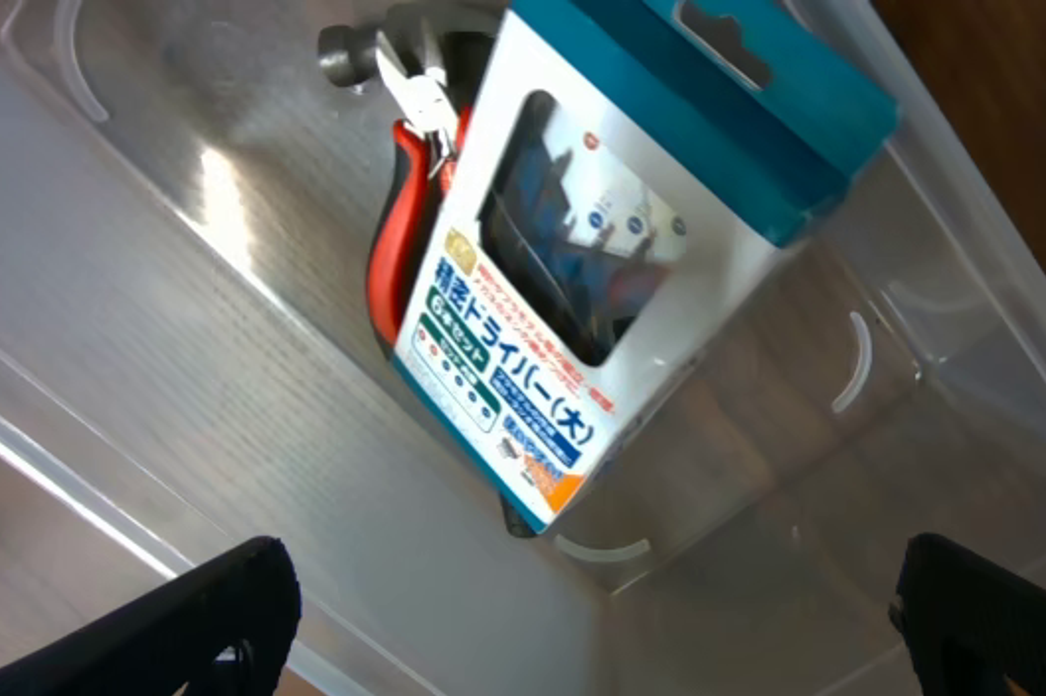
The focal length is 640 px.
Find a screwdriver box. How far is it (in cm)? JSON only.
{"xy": [677, 129], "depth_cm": 12.5}
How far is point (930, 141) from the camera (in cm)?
11.6
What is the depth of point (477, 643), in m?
0.247
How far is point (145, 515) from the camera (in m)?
0.151
